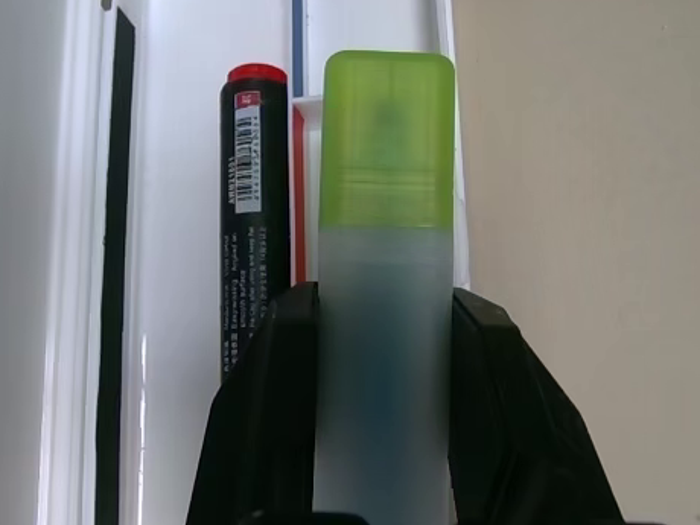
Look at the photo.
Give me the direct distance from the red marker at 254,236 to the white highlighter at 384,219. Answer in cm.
3.9 cm.
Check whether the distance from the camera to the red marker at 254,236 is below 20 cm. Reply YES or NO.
YES.
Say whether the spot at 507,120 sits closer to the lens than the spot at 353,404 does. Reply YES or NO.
NO.
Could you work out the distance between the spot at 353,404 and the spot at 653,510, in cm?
7.5 cm.
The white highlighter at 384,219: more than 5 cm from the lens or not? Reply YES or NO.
YES.
